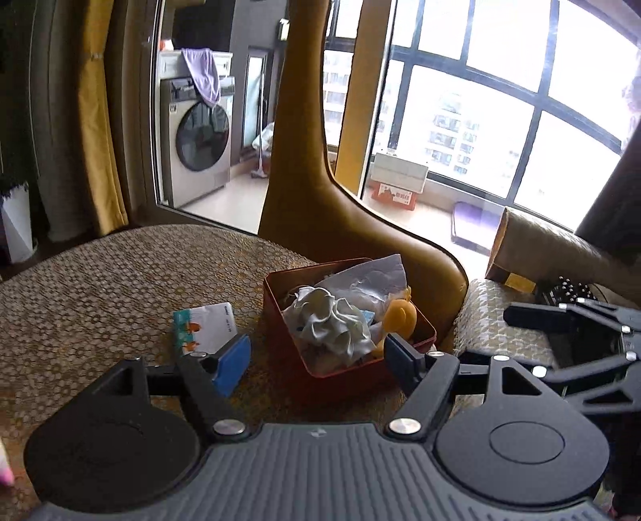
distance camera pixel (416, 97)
203.2 cm.
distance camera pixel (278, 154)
78.8 cm.
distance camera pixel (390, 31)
71.2 cm.
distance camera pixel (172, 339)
37.4 cm.
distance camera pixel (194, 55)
135.0 cm.
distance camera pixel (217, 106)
169.8 cm.
